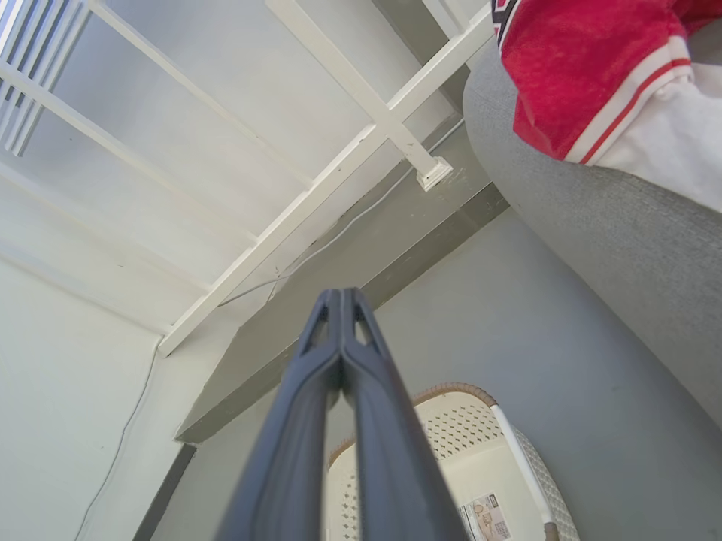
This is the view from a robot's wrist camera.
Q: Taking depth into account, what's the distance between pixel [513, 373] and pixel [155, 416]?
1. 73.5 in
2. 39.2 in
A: 2
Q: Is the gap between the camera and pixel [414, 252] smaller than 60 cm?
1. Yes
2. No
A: 2
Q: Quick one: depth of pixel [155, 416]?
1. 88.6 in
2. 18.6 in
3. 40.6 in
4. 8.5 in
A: 3
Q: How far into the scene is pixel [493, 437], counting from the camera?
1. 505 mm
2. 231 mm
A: 1
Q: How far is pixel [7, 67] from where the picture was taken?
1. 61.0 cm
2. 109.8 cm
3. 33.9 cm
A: 1
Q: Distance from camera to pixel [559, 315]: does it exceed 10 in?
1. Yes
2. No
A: 1
